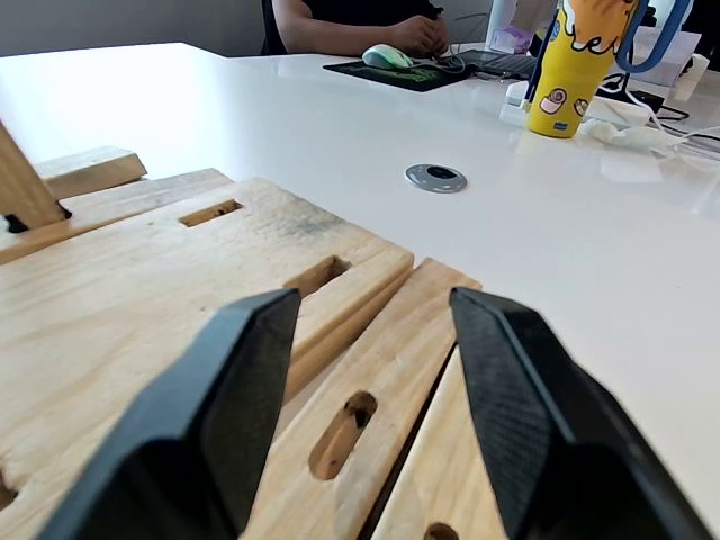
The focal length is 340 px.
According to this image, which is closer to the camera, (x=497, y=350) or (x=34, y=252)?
(x=497, y=350)

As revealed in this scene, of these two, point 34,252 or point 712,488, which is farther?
point 34,252

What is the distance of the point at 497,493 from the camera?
0.233ft

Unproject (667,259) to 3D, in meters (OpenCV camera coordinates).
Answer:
(0.217, -0.020, 0.244)

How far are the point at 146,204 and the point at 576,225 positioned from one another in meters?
0.302

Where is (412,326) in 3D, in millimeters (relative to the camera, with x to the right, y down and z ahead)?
(21, 17, 146)

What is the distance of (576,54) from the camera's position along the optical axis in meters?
0.408

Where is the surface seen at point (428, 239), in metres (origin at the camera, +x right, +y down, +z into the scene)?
(0.045, -0.034, 0.238)

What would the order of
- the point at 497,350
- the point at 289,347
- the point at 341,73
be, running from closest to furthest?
the point at 497,350
the point at 289,347
the point at 341,73

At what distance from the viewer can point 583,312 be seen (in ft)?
0.635

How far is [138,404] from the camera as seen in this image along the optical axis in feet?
0.187

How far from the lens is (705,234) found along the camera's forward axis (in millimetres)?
277

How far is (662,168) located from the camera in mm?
395

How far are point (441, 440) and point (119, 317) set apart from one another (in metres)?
0.125

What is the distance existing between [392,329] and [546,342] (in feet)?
0.268

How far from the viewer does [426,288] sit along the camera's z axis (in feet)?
0.545

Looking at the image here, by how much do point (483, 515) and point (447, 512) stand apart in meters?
0.010

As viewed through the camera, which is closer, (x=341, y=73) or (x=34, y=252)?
(x=34, y=252)

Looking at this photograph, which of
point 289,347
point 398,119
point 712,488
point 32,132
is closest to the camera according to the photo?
point 289,347

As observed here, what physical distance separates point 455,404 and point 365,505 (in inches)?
1.75

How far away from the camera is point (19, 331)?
0.122m

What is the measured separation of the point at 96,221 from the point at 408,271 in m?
0.164

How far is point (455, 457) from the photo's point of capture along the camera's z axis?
107mm
